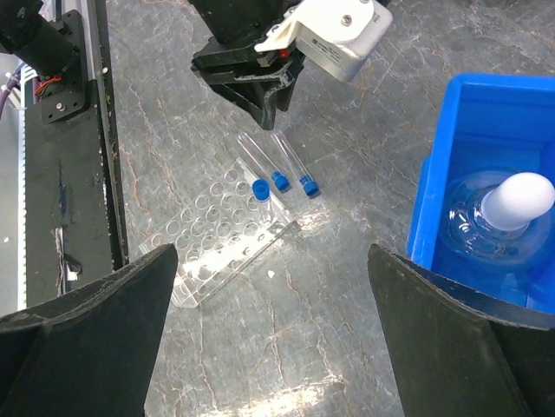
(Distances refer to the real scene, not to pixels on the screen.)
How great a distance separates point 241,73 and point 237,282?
0.619ft

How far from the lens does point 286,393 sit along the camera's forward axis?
0.942 ft

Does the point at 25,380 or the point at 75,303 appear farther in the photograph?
the point at 75,303

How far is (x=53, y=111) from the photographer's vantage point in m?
0.460

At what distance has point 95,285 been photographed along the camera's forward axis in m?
0.101

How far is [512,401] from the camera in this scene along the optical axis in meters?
0.064

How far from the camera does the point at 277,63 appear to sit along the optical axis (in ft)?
0.750

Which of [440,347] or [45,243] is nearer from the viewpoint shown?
[440,347]

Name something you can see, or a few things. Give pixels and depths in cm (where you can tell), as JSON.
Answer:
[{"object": "rack", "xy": [221, 235], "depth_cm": 34.6}, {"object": "white-capped clear bottle", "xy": [512, 204]}, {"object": "blue bin", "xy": [431, 182], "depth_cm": 22.8}]

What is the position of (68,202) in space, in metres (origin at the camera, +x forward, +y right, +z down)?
(0.412, -0.254, -0.008)

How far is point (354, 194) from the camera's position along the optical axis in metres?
0.326

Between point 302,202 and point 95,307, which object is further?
point 302,202

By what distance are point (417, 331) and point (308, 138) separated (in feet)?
0.920

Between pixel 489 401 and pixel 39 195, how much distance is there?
500mm

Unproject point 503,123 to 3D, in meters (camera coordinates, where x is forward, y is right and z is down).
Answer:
(0.269, 0.182, -0.068)

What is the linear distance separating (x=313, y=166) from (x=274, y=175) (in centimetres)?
4.1

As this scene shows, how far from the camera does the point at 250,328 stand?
1.023ft

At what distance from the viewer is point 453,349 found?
3.17 inches
